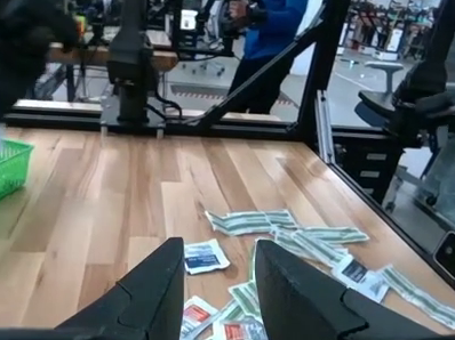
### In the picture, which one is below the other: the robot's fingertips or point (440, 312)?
Point (440, 312).

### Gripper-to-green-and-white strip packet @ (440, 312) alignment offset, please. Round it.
Right 24cm, down 19cm.

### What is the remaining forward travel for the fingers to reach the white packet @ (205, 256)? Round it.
28cm.

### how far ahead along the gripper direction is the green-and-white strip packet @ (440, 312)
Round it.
22cm.

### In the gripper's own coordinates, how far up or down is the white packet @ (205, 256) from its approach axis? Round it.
Down 15cm.

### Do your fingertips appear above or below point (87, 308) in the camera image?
Above.

